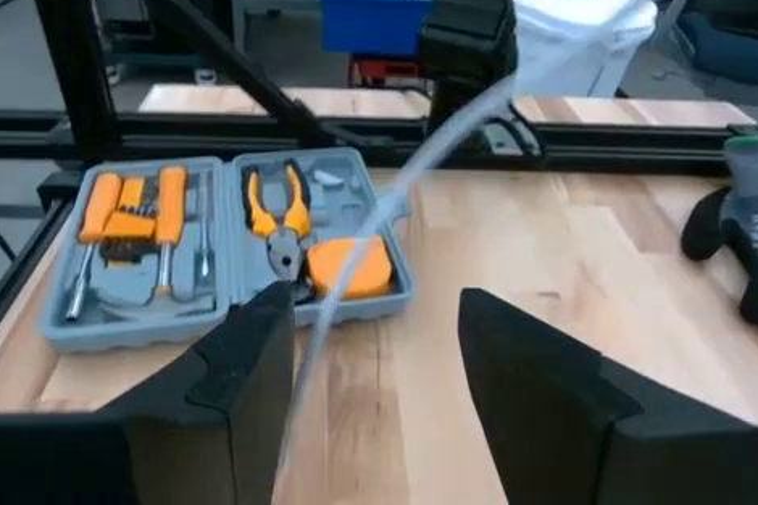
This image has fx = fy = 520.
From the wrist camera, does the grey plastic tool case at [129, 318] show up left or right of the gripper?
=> left
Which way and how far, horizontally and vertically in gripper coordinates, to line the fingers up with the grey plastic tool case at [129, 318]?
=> 14.2 centimetres left / 12.5 centimetres down
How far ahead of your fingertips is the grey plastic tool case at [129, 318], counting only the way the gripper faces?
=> 19.8 centimetres
